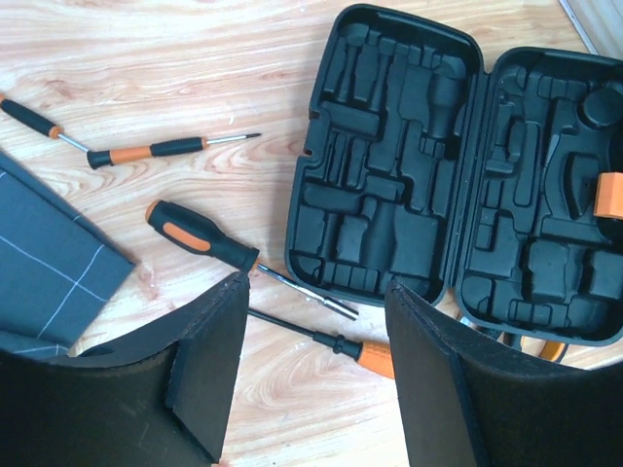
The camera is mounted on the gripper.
- Say how far the tool tip is from the tool case near (x=449, y=174). Tell me briefly.
- Roughly 23.5 cm.
- Distance, please: fingertips to the thin screwdriver near (x=191, y=231). Answer in a sentence.
- That's about 18.4 cm.
